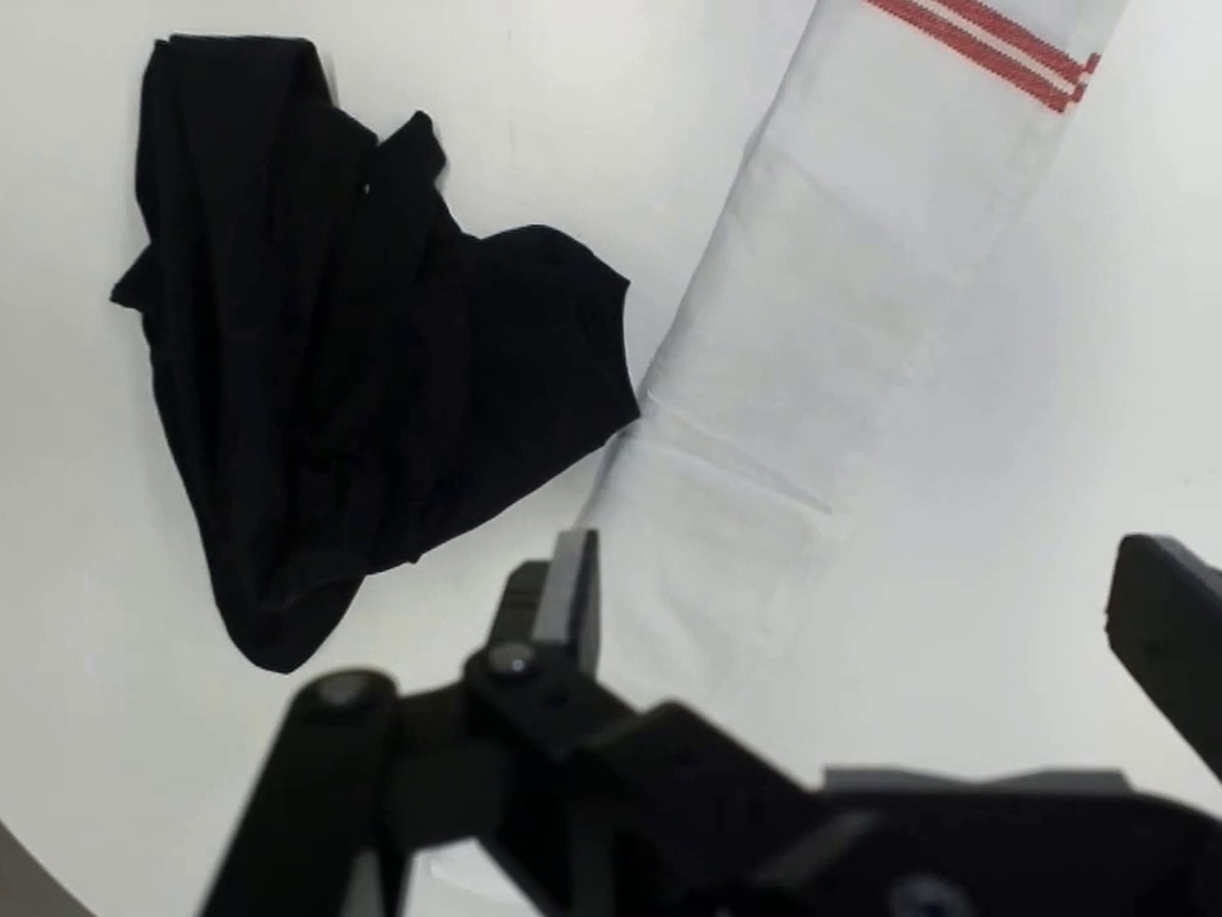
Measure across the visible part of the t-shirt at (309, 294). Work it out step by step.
True span ≈ 25.8 cm
Edge pixels: (146, 70), (477, 525)
Span in pixels = √((477 − 146)² + (525 − 70)²) = 563 px
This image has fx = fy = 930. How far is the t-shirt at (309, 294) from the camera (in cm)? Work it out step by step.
Distance from the camera = focal length × true span ÷ span in pixels = 930 × 25.8 ÷ 563 = 42.6 cm
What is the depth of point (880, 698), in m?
0.576
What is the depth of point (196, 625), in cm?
56.4
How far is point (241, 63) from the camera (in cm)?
41.7
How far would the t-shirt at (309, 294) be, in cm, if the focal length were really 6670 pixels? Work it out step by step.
Distance from the camera = focal length × true span ÷ span in pixels = 6670 × 25.8 ÷ 563 = 305.7 cm
